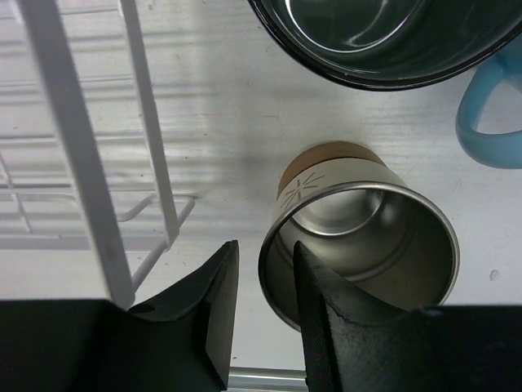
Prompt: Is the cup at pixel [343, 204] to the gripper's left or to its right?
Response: right

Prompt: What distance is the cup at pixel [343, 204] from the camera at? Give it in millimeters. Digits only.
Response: 201

